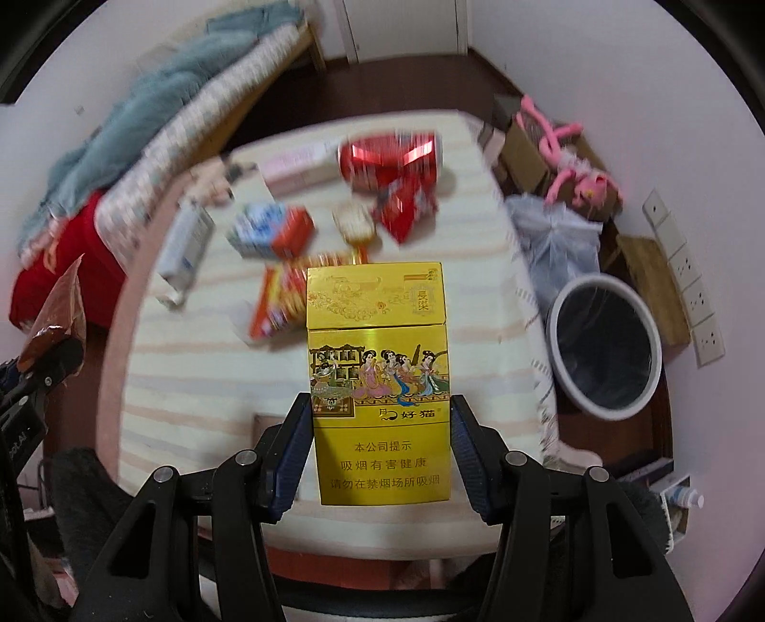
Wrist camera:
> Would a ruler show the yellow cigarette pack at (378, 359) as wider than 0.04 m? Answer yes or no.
yes
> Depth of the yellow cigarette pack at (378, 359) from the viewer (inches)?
4.5 in, roughly.
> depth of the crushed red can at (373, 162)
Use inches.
Maybe 10.8 in.
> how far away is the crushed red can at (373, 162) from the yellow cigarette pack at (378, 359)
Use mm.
242 mm
